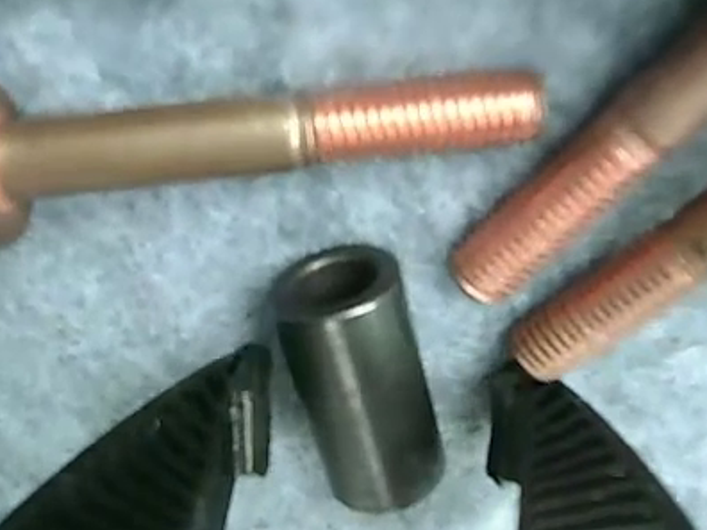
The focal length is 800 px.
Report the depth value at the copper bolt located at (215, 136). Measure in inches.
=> About 3.7 inches.
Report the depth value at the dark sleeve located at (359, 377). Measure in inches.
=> About 4.2 inches.
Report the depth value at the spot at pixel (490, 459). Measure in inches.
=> About 4.7 inches.
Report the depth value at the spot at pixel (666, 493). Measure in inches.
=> About 3.7 inches.
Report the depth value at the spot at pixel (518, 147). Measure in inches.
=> About 4.0 inches.
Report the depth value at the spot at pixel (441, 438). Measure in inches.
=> About 5.1 inches.
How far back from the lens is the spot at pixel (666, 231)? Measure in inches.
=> About 4.1 inches.
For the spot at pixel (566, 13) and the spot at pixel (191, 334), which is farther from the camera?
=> The spot at pixel (191, 334).
